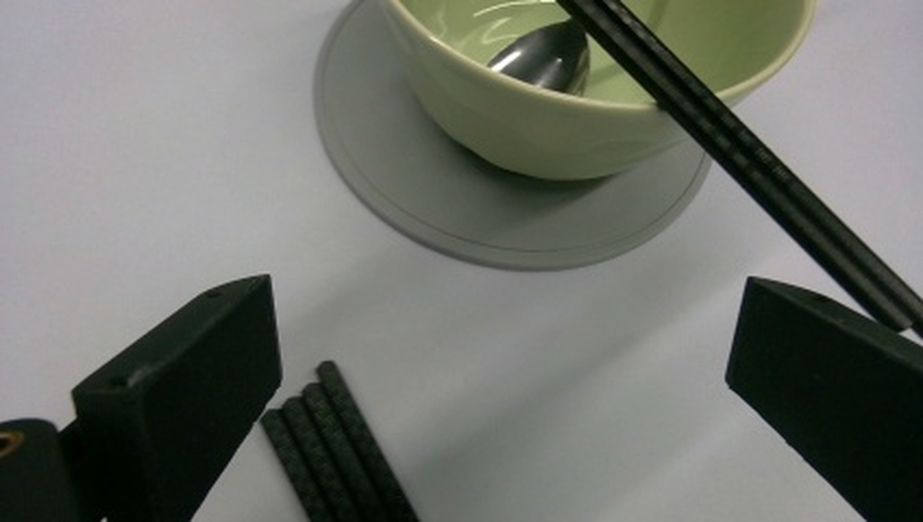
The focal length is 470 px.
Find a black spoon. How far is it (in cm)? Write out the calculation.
Pixel: (545, 57)
Edges: (512, 42), (588, 61)
Size in pixels = sqrt((588 - 512)**2 + (61 - 42)**2) = 78 px
Actual size ~ 2.6 cm
Distance = focal length * actual size / size in pixels = 470 * 2.6 / 78 = 15.7 cm
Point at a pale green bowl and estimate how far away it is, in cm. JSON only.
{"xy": [523, 122], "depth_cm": 11.8}
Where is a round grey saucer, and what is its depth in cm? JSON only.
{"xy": [423, 207], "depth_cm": 16.5}
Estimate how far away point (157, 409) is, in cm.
5.6
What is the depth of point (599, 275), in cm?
16.4
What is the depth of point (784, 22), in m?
0.129
